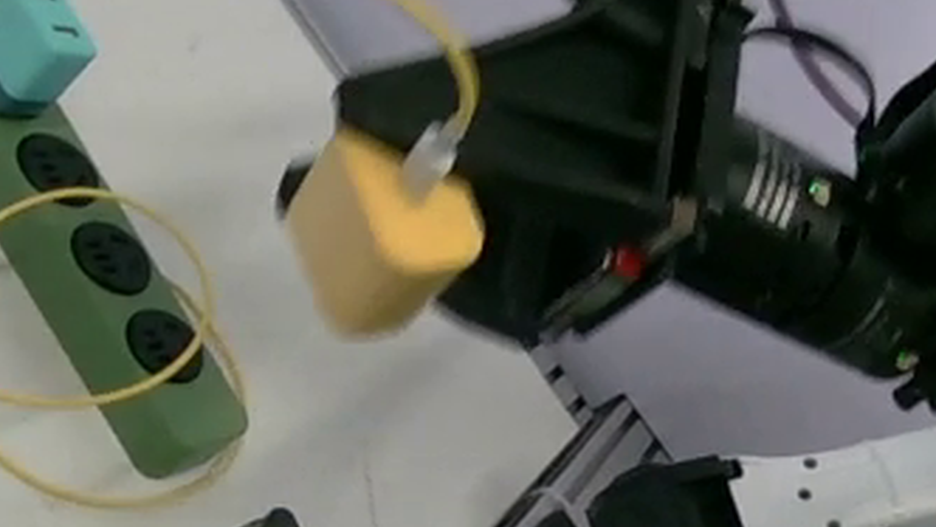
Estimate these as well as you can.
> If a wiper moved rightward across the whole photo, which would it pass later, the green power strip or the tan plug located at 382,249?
The tan plug.
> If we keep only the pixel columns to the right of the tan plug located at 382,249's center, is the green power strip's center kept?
No.
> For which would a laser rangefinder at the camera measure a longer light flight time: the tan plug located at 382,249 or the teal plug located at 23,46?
The teal plug.
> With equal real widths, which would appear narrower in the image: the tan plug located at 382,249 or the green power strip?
The green power strip.
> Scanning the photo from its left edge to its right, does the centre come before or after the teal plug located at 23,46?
After.
